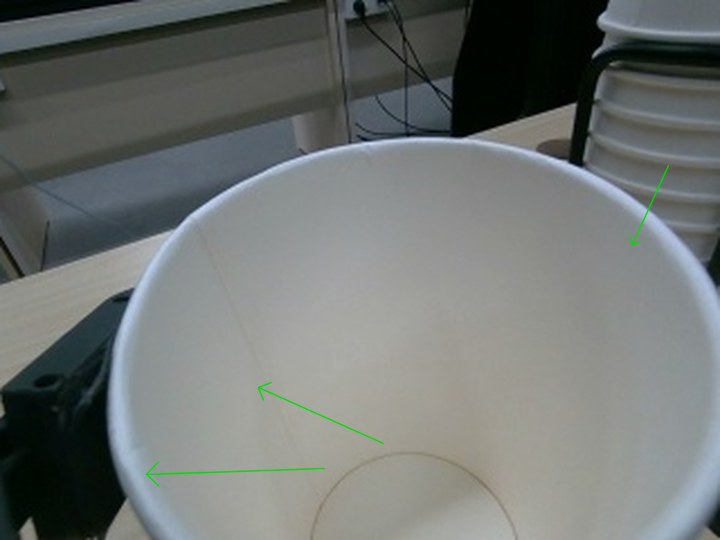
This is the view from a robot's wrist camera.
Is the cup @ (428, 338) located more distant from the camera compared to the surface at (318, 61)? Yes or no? no
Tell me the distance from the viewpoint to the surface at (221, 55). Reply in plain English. 147.1 cm or so.
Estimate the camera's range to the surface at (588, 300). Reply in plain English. Estimated at 7.8 cm.
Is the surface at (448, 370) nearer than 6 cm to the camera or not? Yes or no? no
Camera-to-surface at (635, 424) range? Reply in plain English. Its depth is about 7.1 cm.
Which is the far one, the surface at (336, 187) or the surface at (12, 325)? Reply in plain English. I'd go with the surface at (12, 325).
